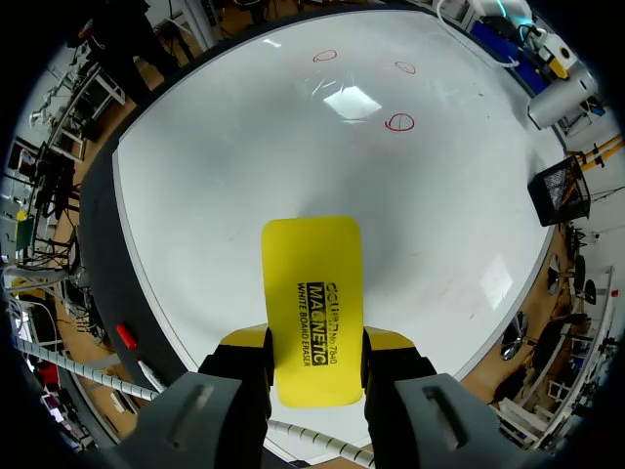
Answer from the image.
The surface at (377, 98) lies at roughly 19 cm from the camera.
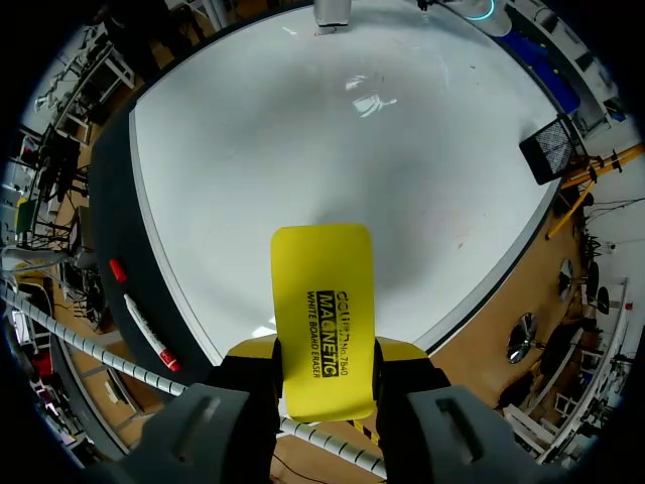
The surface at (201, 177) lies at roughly 19 cm from the camera.
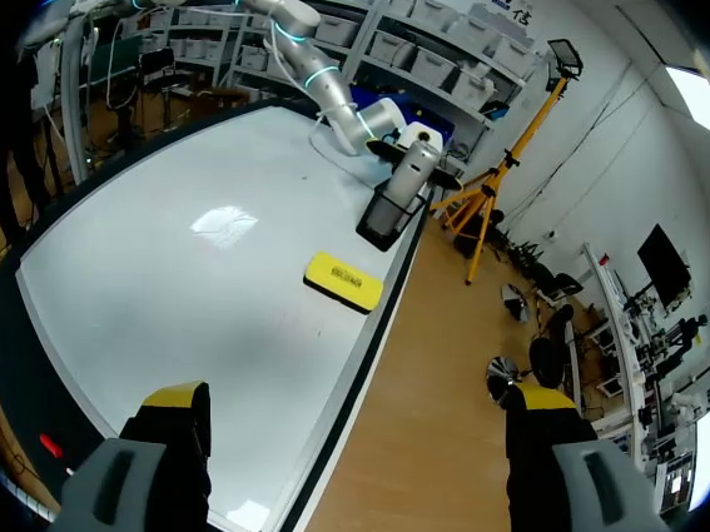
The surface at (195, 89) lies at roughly 180 cm from the camera.
